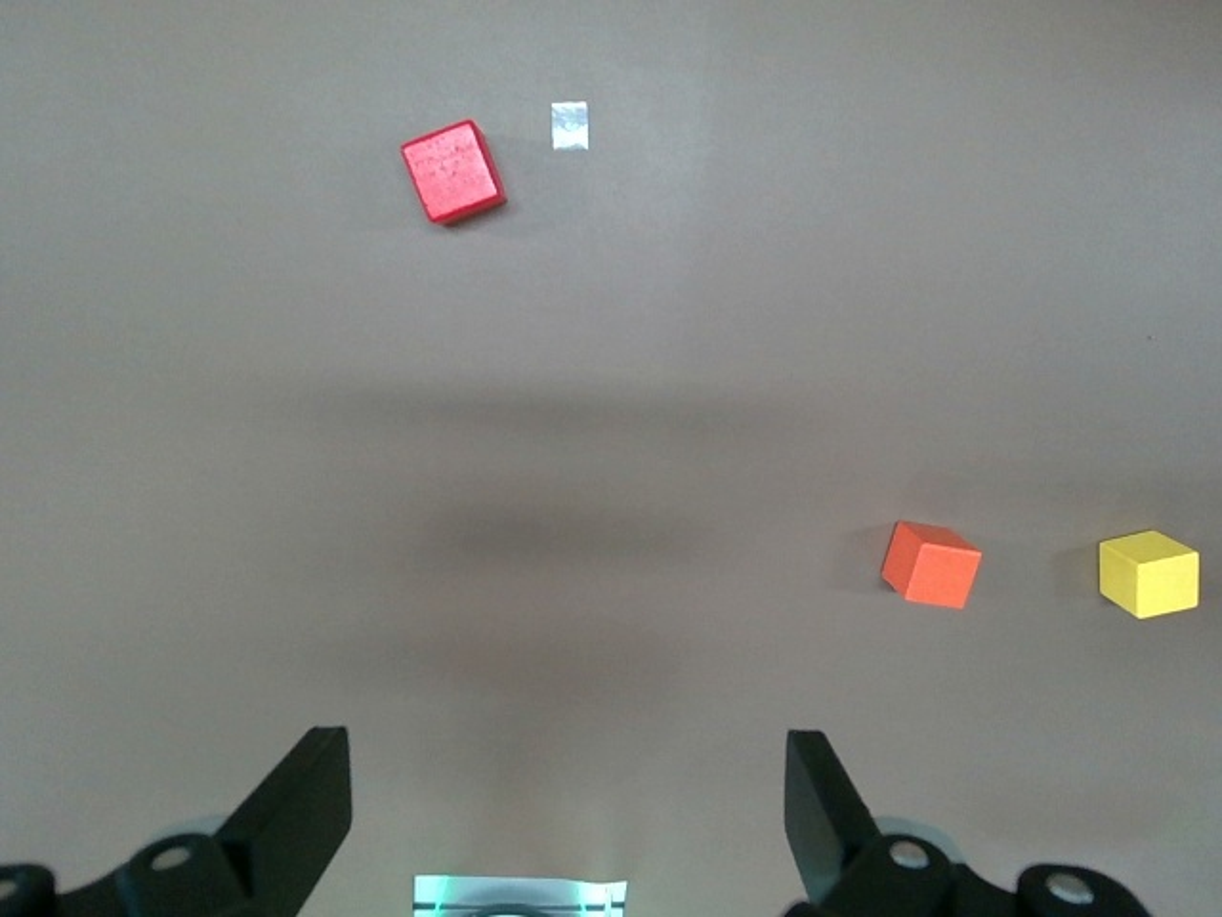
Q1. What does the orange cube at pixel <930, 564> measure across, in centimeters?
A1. 6.5 centimeters

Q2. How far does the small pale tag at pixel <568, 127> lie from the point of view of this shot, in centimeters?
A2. 50.4 centimeters

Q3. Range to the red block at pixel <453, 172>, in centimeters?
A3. 46.2 centimeters

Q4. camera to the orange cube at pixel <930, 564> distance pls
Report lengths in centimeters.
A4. 56.1 centimeters

